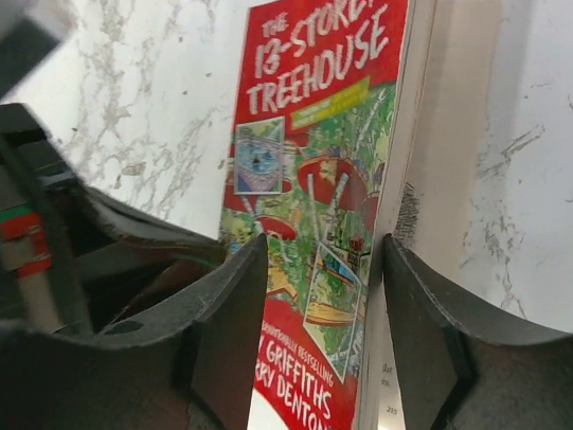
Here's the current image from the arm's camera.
Q: Does the direction the gripper faces take it within 17 millimetres of the cover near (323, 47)?
A: No.
Q: fingertips to the cover, forward component along the gripper's axis only? A rough figure will do. Answer in a sentence.
A: Measured along the approach axis, the fingertips are short of the cover by 76 millimetres.
